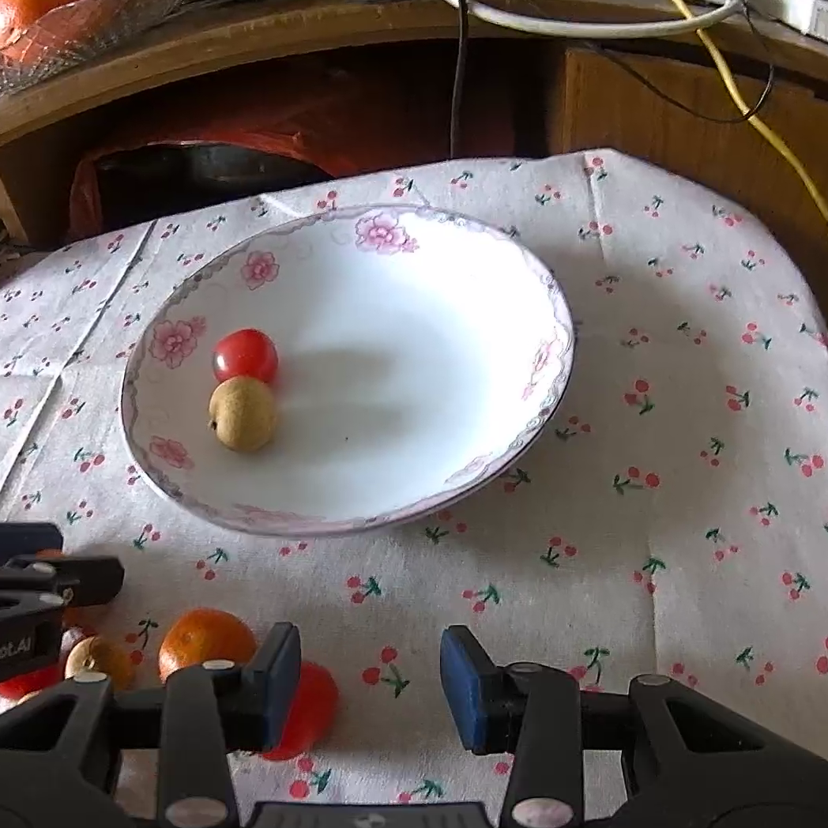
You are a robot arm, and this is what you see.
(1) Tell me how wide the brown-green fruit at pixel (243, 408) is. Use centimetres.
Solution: I'd say 2.6 cm.
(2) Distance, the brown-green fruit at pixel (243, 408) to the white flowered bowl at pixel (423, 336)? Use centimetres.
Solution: Estimated: 8.9 cm.
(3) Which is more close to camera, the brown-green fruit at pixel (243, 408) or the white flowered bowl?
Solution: The brown-green fruit is closest.
